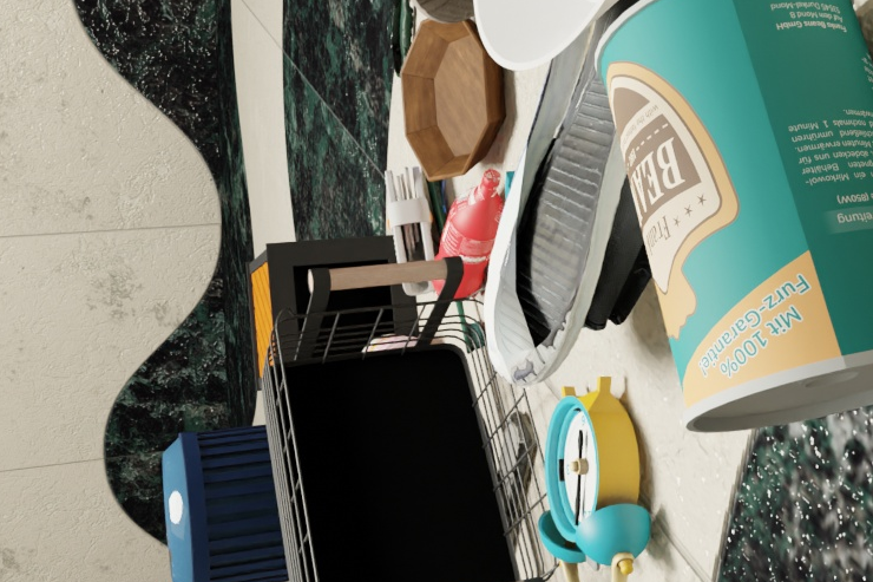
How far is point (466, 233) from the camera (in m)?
0.792
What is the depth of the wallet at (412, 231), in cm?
95.2
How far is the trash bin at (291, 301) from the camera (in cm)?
111.0
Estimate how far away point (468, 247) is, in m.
0.897
